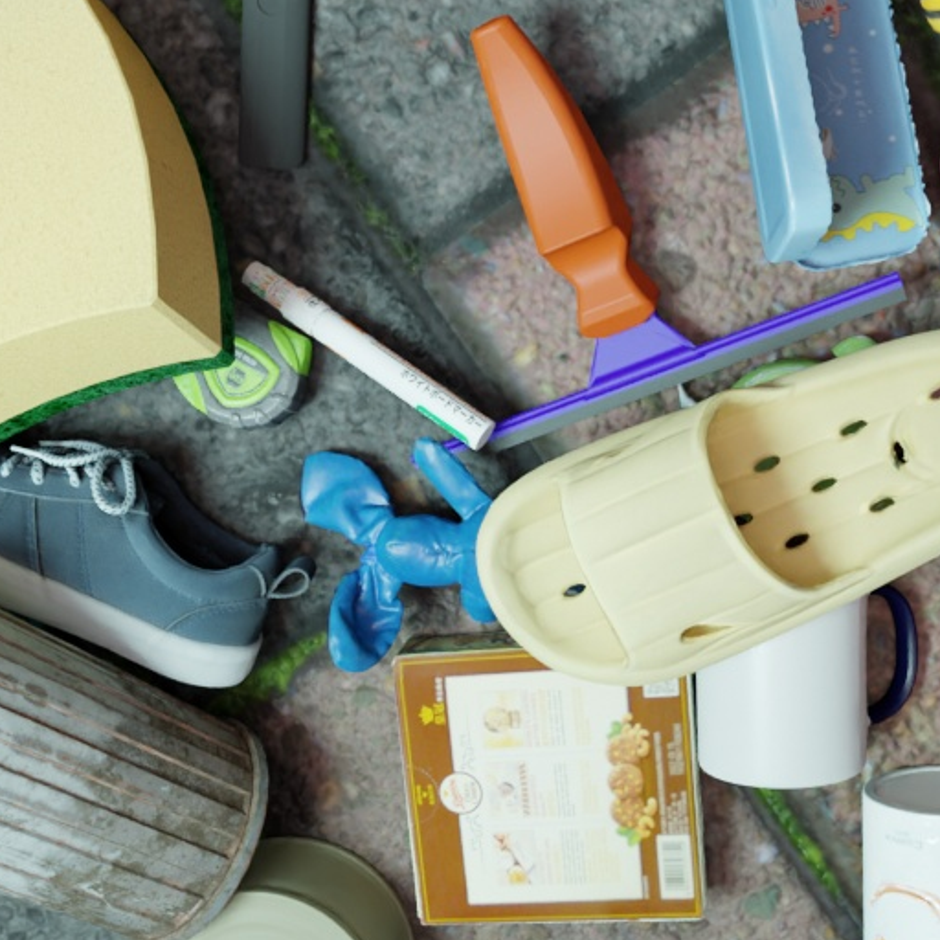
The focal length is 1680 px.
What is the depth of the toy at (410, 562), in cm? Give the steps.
Edge pixels: (349, 454), (349, 672)
Physical size ≈ 10.5 cm
Size in pixels = 672 − 454 = 218 px
Distance from the camera = focal length × physical size / size in pixels = 1680 × 10.5 / 218 = 80.9 cm
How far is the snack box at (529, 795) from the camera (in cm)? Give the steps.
Edge pixels: (406, 778), (700, 778)
Physical size ≈ 14.7 cm
Size in pixels = 700 − 406 = 294 px
Distance from the camera = focal length × physical size / size in pixels = 1680 × 14.7 / 294 = 84.0 cm
